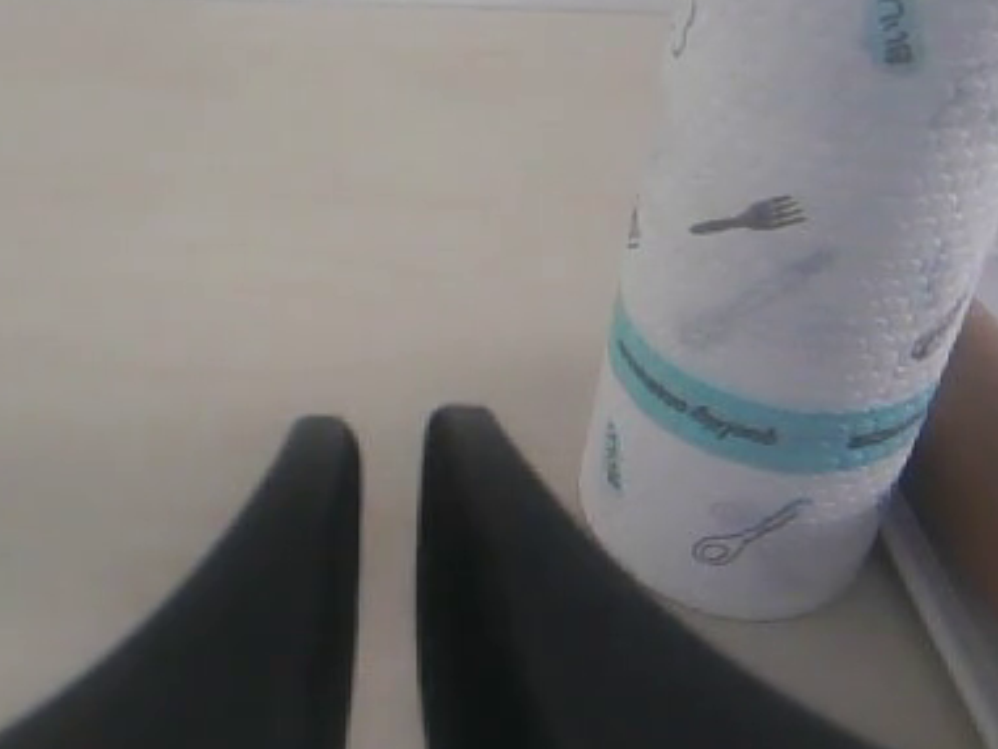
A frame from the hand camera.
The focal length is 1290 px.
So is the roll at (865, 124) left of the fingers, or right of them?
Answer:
Pretty sure it's right.
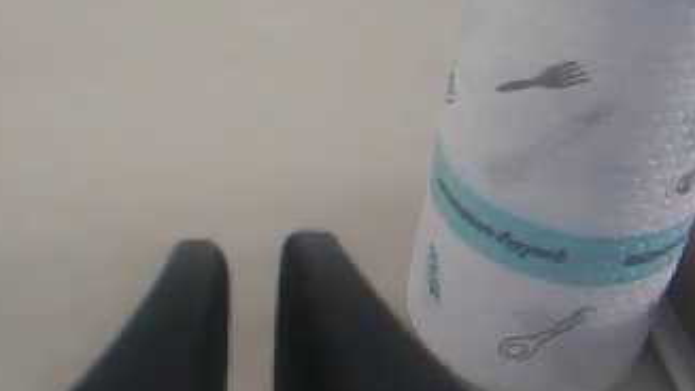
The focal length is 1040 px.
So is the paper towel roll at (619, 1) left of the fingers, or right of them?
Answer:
Pretty sure it's right.
